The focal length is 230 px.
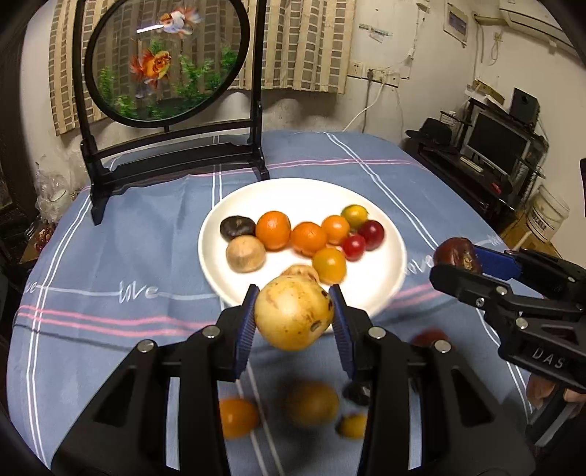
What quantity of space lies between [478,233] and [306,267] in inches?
14.67

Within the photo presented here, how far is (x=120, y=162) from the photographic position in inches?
17.28

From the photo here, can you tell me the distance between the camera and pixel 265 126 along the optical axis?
1011 mm

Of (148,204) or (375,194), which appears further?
(375,194)

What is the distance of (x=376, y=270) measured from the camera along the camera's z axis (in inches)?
10.45

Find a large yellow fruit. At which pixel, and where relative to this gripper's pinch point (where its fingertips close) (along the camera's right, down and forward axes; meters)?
(293, 318), offset (0.000, 0.002, -0.041)

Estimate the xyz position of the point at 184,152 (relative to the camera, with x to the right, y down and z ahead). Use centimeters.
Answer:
(-20.6, -15.2, 37.4)

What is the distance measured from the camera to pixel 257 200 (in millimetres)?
335

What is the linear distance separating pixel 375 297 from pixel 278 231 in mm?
132

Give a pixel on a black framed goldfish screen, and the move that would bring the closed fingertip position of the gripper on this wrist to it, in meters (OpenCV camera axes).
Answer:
(164,62), offset (-0.212, -0.317, 0.117)

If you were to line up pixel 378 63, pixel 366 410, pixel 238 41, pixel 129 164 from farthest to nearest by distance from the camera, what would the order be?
pixel 378 63 > pixel 129 164 > pixel 238 41 > pixel 366 410

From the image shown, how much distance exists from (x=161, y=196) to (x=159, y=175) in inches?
2.23

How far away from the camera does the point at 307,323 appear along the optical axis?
3.58 inches

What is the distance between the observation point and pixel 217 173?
43.1cm

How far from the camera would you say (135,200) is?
1.117 feet

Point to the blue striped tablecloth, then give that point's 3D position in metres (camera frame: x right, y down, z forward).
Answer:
[128, 263], at (-0.218, 0.042, 0.239)

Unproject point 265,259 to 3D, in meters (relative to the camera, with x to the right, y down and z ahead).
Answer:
(-0.033, 0.033, 0.270)

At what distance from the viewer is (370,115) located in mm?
1071

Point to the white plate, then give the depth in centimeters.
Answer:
(238, 205), 31.7 centimeters

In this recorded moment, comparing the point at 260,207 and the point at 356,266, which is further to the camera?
the point at 260,207

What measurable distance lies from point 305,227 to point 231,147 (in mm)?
255
